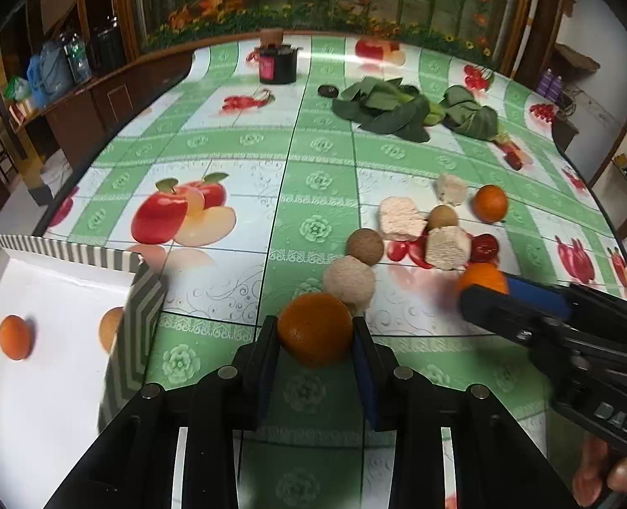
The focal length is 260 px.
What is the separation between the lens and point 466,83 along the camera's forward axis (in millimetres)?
354

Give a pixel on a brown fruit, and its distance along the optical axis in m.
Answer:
(110, 328), 0.099 m

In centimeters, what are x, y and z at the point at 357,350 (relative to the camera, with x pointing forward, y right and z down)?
(10.0, 1.8, 3.9)

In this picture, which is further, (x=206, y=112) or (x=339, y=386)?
(x=206, y=112)

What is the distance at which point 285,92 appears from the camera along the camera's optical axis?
1.014 ft

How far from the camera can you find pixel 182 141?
9.21 inches

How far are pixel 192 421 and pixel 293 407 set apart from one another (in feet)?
0.230

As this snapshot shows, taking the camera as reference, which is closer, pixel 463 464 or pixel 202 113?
pixel 463 464

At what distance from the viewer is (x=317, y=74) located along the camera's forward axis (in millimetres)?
362

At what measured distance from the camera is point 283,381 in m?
0.119

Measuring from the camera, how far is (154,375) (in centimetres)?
11.2

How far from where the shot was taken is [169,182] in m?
0.196

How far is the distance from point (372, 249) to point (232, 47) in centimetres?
48.4

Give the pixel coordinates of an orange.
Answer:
(316, 328)

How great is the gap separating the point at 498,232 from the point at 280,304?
0.188m

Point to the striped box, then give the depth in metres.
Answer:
[139, 308], 0.107 metres

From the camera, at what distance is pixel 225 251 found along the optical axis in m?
0.159

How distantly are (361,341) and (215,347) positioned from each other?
0.078 metres

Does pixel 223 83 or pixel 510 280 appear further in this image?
pixel 223 83

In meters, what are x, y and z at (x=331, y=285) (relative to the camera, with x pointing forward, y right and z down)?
(0.129, 0.009, 0.015)
